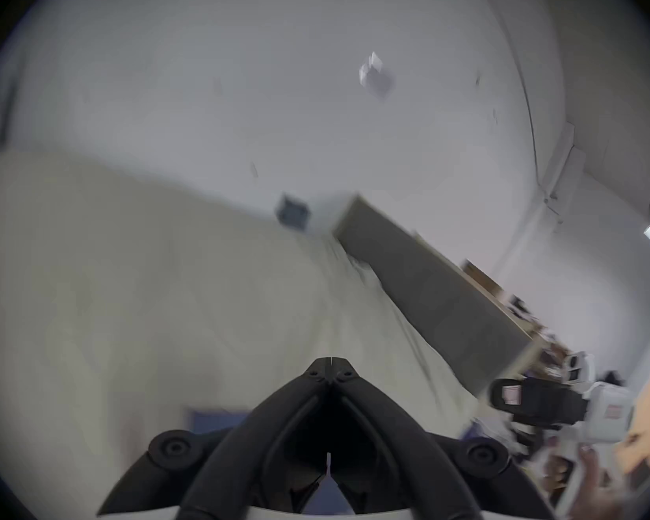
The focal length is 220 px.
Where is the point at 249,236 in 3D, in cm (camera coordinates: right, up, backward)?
(-28.9, 8.8, -81.8)

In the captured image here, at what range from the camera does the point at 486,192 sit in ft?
6.966

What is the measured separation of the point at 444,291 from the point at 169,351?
85.1 cm

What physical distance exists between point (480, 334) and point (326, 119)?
118.9 cm

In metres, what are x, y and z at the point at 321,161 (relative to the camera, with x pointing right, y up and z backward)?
(-0.024, 0.541, -1.151)

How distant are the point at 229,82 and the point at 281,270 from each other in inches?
33.75

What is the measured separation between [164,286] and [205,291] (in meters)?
0.097

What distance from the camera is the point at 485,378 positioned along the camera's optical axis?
1.815 ft

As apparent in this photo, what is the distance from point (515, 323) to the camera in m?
0.533

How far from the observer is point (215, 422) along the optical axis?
0.810 feet

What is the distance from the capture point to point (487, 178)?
1979mm

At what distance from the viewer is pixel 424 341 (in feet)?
2.423

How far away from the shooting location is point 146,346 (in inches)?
10.80

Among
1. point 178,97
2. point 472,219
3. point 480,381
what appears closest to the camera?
point 480,381

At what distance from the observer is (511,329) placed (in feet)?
1.772

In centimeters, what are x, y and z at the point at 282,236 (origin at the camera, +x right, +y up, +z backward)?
(-19.2, 10.5, -99.9)

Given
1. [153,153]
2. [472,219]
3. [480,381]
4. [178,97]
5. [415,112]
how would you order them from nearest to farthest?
[480,381]
[178,97]
[153,153]
[415,112]
[472,219]

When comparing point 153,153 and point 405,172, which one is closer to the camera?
point 153,153

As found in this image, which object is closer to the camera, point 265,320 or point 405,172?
point 265,320

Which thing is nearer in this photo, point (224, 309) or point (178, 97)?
point (224, 309)

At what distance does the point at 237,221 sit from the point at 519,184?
396.7 cm

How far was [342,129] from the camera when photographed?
108.5 cm

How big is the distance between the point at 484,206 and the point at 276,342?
2.875m
